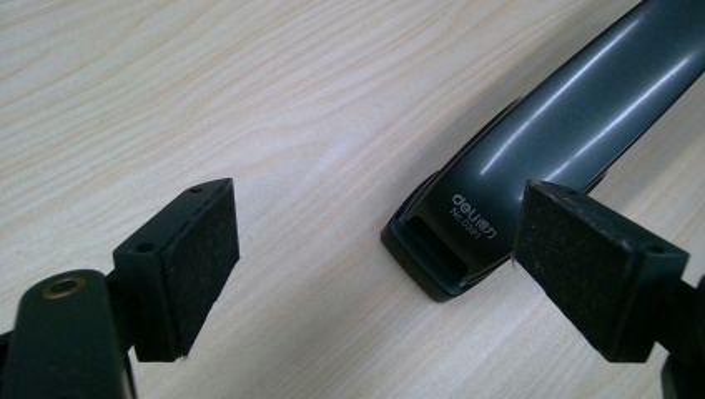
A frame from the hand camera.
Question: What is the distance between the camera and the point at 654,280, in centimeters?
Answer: Looks like 6.6 centimeters.

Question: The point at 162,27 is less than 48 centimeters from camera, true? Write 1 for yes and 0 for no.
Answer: 1

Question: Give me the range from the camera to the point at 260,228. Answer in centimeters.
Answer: I'd estimate 17.5 centimeters.

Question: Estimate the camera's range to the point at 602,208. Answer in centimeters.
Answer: Somewhere near 8.2 centimeters.

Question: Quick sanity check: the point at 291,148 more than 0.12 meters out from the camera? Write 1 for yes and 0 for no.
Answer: 1

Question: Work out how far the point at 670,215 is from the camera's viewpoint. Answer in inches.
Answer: That's 7.9 inches.

